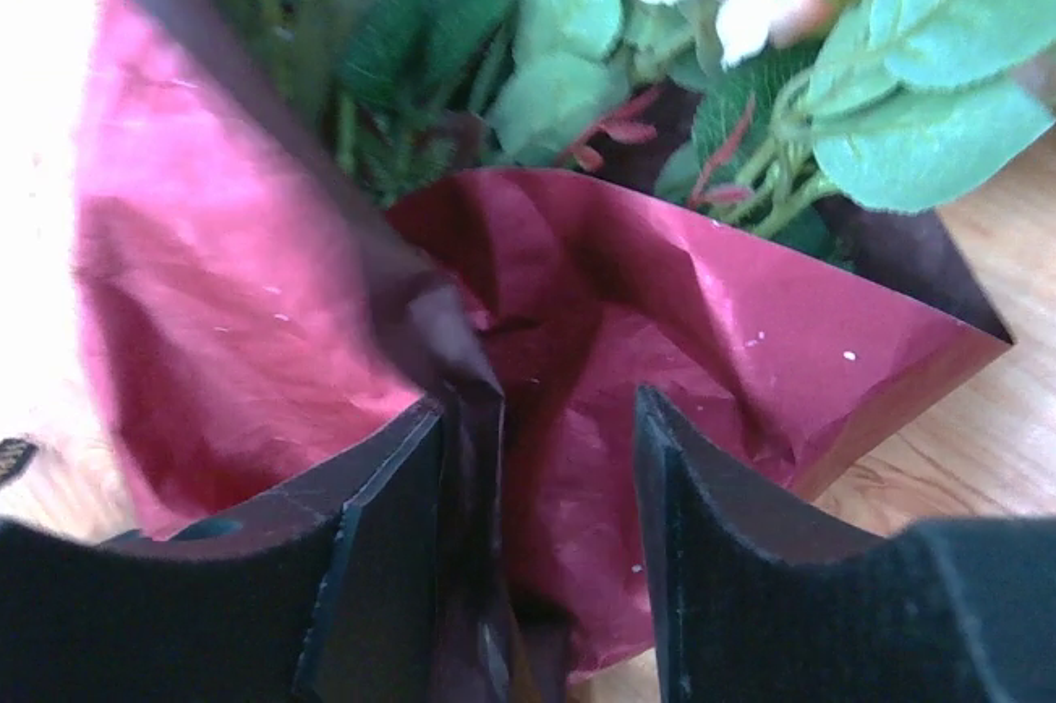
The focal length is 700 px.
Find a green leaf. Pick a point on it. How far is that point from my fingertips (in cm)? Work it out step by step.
Where the fingertips would meet: pixel (545, 402), depth ≈ 14.9 cm
Green leaf: pixel (915, 151), depth ≈ 13.5 cm
Forward = object depth - fingertip depth = 13.5 - 14.9 = -1.4 cm
Right of the fingertips ≈ 7.3 cm
Down from the fingertips ≈ -5.1 cm
Distance = √(forward² + right² + down²) = √((-1.4)² + 7.3² + (-5.1)²) = 9.0 cm
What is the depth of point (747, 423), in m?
0.15
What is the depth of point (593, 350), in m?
0.17
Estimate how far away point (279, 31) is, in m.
0.18
